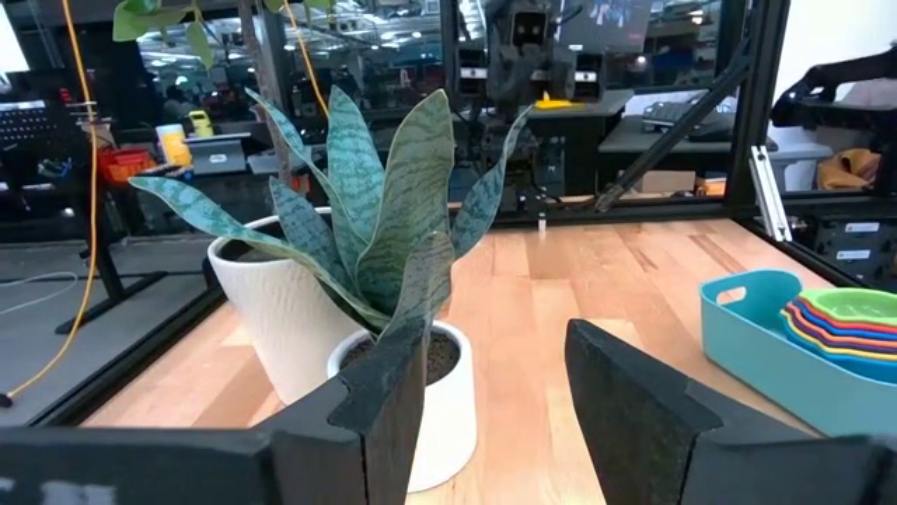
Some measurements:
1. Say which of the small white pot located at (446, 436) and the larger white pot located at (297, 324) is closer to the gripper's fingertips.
The small white pot sits closer.
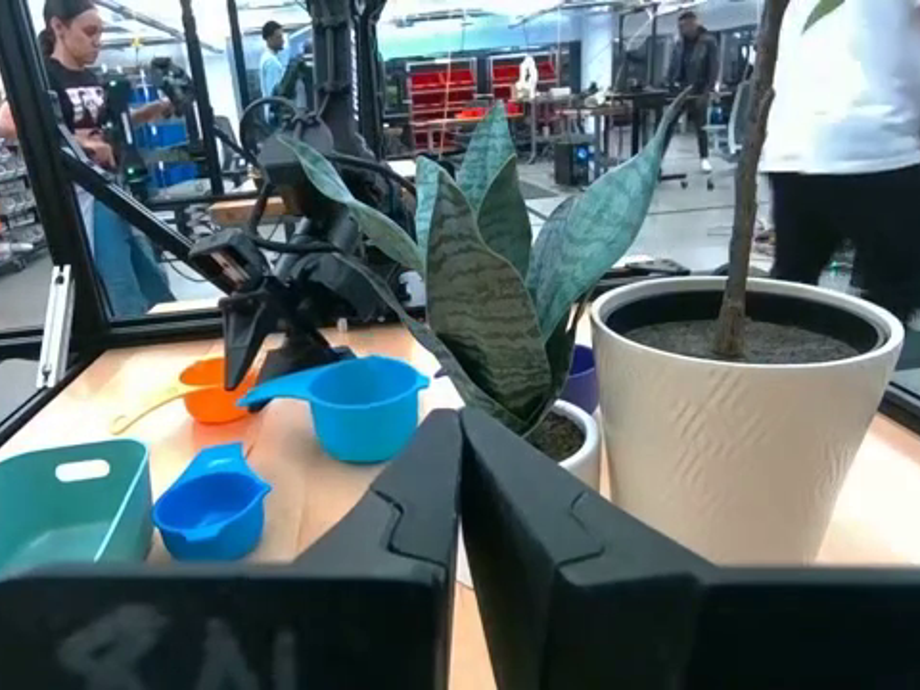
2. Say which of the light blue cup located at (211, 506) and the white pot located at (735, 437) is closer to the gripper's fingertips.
The white pot sits closer.
